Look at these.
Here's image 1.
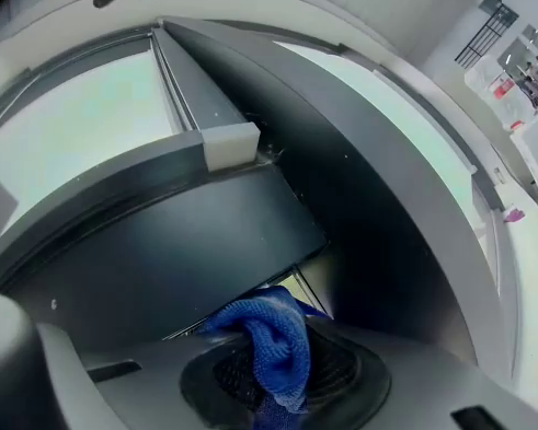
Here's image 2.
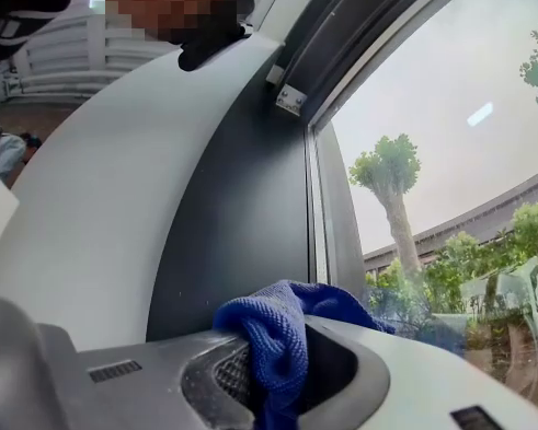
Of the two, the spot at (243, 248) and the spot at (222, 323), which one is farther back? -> The spot at (243, 248)
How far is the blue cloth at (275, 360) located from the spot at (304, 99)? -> 31.2 cm
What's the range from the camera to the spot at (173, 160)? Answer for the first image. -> 8.3 cm
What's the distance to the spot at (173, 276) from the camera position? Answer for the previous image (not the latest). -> 7.0 cm
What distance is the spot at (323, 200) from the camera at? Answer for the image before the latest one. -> 8.6 cm
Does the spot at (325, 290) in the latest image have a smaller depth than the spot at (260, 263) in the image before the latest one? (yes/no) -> No
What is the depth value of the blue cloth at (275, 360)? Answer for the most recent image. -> 6.2 cm
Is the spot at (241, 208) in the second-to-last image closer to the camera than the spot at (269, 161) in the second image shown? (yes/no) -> Yes
